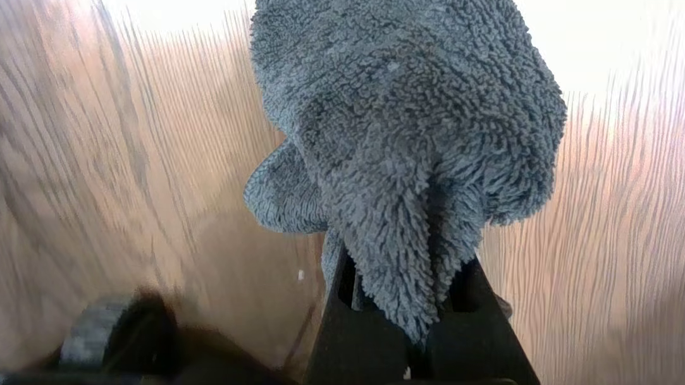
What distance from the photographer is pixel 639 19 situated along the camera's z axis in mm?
415

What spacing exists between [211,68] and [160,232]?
219mm

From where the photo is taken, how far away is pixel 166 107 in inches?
18.85

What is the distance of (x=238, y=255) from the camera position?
1.734ft

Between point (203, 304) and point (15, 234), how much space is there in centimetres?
25.9

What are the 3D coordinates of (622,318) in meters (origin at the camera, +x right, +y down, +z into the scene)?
(0.381, 0.171, 0.529)

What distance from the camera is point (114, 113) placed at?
489 mm

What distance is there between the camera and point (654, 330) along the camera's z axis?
1.740 feet

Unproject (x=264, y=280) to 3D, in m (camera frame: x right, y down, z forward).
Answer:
(-0.101, 0.114, 0.536)

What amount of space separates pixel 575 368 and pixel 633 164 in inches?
11.71

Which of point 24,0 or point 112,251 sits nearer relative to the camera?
point 24,0

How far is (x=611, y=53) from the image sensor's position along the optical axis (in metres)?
0.426

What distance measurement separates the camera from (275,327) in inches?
21.83

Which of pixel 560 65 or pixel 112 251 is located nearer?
pixel 560 65

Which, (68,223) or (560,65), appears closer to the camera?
(560,65)

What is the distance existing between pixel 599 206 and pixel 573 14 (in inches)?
8.87

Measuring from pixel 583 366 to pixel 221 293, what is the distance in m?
0.513

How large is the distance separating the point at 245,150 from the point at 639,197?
47.7 cm

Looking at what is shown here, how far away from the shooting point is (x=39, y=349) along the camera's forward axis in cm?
61.0

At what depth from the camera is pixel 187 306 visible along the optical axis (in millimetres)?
562

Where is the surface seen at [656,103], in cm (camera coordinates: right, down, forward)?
(35.5, -10.0, 44.0)
